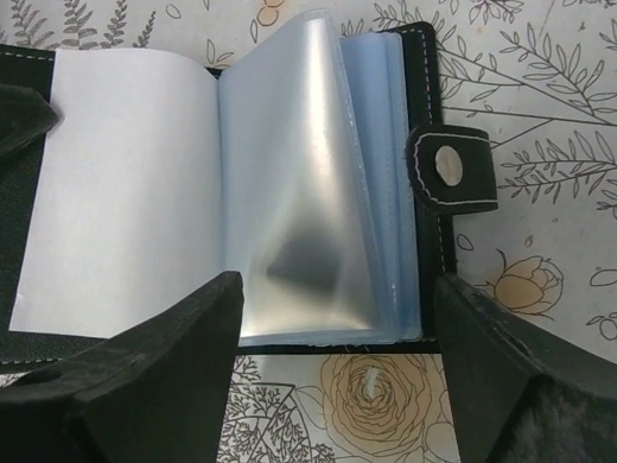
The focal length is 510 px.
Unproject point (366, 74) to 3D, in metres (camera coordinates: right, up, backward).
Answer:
(0.017, 0.047, -0.151)

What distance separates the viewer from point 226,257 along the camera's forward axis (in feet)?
0.570

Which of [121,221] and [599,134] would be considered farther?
[121,221]

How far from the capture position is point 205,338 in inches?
4.42

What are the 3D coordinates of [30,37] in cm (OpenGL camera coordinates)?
(-13.3, 9.3, -25.1)

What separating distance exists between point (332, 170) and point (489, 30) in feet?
0.223

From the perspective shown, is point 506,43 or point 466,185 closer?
point 466,185

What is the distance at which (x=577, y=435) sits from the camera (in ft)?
0.192

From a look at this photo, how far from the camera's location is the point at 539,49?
148mm

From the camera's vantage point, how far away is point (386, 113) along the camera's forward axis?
149mm

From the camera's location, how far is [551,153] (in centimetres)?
14.4

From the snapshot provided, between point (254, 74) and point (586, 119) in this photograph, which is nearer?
point (586, 119)

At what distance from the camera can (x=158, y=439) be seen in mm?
85

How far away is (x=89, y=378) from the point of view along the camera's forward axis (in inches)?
3.00

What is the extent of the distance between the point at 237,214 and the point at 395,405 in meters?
0.078

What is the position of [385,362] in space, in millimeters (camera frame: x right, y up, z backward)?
(24, -41, -160)

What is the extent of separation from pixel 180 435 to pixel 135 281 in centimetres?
7.4

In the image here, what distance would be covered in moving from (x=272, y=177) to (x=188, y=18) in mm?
94

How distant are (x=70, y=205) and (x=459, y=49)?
0.132 metres

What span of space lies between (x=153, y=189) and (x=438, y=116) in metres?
0.092

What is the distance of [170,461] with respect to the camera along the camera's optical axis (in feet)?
0.299
